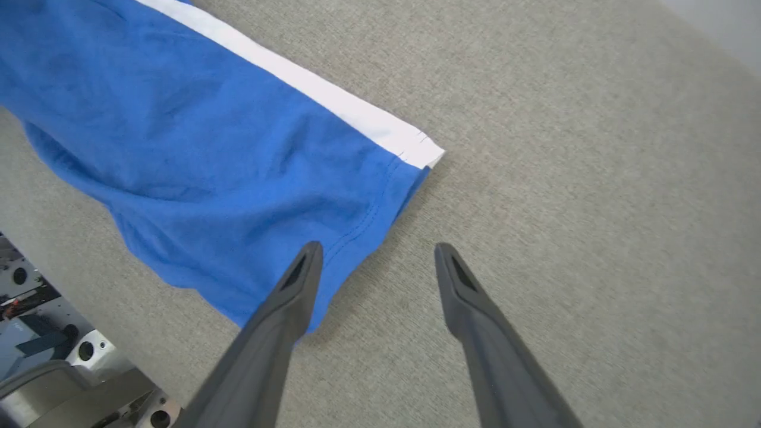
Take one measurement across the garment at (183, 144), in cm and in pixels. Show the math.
Real span ≈ 15.6 cm
Endpoints: (127, 247), (244, 35)
Span in pixels = √((244 - 127)² + (247 - 35)²) = 242 px
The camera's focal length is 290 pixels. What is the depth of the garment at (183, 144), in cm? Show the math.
Distance = focal length · real span / span in pixels = 290 · 15.6 / 242 = 18.7 cm
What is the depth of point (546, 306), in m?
0.19
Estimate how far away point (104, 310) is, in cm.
20.5
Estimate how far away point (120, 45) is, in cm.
18.0
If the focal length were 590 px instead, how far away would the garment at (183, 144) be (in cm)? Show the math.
Distance = focal length · real span / span in pixels = 590 · 15.6 / 242 = 38.0 cm
